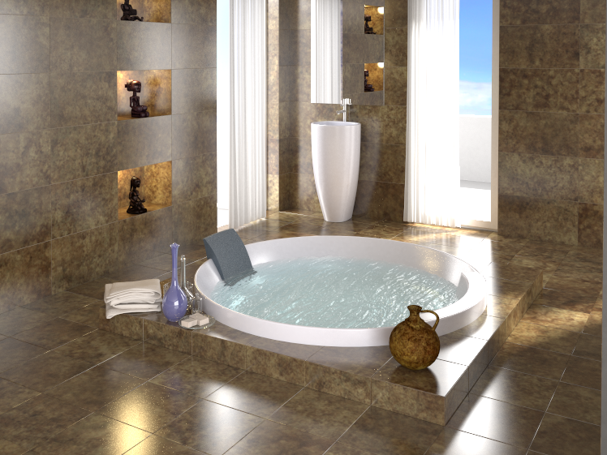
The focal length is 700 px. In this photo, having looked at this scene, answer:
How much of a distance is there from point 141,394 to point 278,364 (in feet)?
2.11

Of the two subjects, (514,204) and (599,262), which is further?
(514,204)

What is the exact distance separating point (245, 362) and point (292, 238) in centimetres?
170

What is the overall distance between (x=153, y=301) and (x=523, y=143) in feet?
11.2

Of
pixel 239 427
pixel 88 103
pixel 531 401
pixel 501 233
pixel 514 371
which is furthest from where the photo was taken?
pixel 501 233

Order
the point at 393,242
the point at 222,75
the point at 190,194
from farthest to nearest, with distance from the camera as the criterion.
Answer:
the point at 222,75 > the point at 190,194 > the point at 393,242

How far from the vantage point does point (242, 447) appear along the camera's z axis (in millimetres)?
3014

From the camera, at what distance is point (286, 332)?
12.0 ft

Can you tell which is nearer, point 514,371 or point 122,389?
point 122,389

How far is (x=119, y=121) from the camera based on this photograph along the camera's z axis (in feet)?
16.2

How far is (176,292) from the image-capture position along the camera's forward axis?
3.88 m

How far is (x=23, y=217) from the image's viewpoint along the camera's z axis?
436 centimetres

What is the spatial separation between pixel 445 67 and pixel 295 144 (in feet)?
5.67

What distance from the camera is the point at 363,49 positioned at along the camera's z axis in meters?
6.38

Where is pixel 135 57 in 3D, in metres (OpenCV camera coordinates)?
(-1.23, -1.21, 4.95)

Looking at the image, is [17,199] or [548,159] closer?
[17,199]

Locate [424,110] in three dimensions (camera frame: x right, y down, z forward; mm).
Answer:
(1074, -1028, 6195)

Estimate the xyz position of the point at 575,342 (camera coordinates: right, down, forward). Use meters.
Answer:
(1.46, 0.59, 4.02)

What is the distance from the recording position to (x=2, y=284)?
4322 mm

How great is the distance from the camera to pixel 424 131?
20.5ft

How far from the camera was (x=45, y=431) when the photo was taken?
10.2 feet

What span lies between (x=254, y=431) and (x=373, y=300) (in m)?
1.46

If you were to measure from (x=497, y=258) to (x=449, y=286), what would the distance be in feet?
3.43
